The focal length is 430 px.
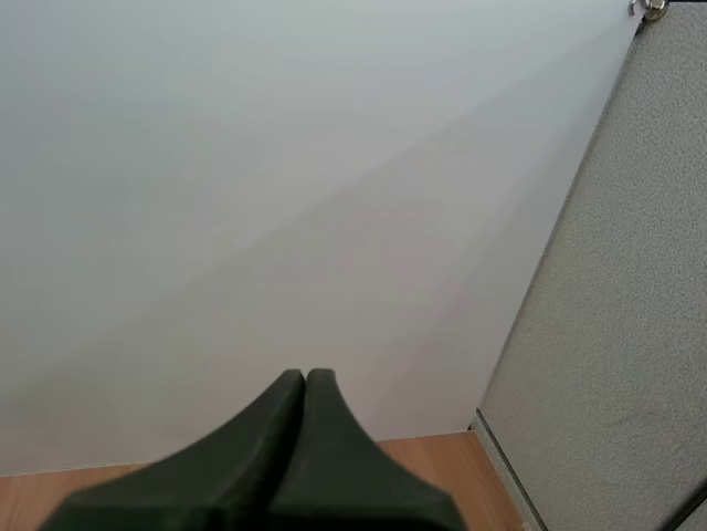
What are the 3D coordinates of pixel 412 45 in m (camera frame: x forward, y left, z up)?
(0.381, -0.050, 0.200)

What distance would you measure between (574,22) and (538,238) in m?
0.237

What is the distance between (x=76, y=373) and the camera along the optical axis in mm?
494

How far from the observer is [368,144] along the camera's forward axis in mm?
421

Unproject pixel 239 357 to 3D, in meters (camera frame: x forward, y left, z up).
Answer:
(0.533, 0.146, -0.110)

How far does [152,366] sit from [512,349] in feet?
1.590

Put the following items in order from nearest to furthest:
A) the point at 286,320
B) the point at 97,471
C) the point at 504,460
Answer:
the point at 286,320 → the point at 97,471 → the point at 504,460

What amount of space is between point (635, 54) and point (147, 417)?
0.704 metres

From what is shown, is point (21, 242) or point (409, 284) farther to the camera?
point (409, 284)

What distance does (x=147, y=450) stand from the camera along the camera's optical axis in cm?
59.2

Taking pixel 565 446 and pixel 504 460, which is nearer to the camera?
pixel 565 446

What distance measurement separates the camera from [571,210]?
51.4 centimetres

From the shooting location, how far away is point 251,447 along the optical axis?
70 millimetres

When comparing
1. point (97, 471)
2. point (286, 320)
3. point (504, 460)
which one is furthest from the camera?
point (504, 460)

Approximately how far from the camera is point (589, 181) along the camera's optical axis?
19.25 inches

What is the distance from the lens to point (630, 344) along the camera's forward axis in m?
0.446

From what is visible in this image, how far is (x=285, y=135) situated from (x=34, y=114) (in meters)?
0.203

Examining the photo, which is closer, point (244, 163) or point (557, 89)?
point (244, 163)

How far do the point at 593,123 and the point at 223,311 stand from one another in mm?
462

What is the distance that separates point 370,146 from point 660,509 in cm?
46.0

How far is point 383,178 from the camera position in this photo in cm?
44.5

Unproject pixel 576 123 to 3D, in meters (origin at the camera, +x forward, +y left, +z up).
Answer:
(0.459, -0.237, 0.158)

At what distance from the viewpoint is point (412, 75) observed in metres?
0.395
